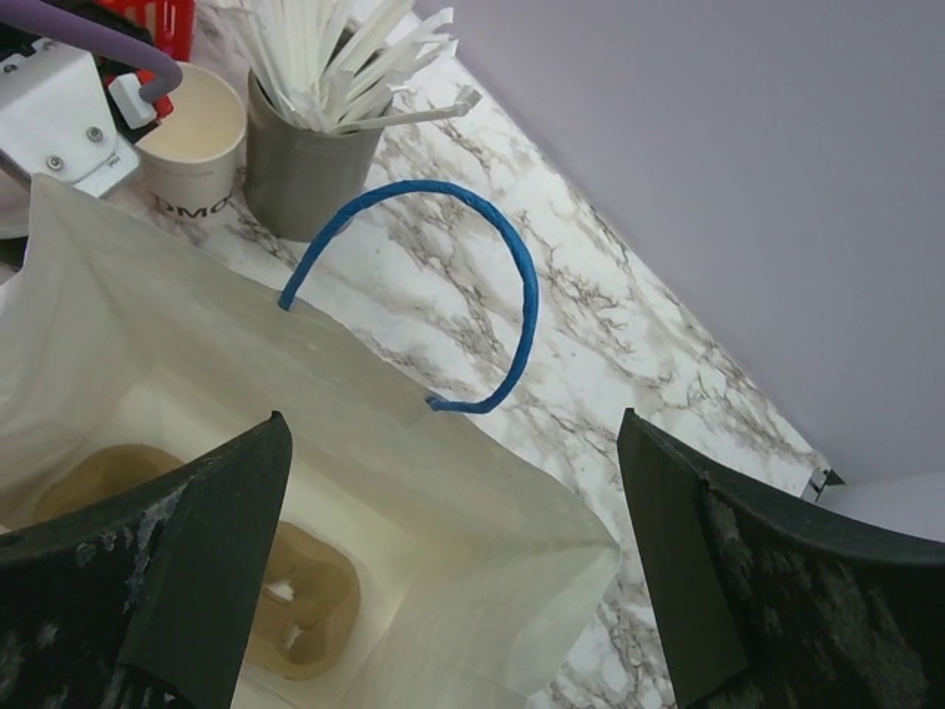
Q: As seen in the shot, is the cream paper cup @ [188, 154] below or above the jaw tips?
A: Above
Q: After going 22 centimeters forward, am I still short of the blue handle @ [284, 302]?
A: No
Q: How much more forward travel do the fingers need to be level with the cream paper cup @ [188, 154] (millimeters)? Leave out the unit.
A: 300
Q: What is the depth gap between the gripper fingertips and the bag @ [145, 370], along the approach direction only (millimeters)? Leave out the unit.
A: 206
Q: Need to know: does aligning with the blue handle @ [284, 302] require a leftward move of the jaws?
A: Yes
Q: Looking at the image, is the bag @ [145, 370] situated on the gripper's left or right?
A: left
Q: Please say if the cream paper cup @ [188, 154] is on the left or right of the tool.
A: left
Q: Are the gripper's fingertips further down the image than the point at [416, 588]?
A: No
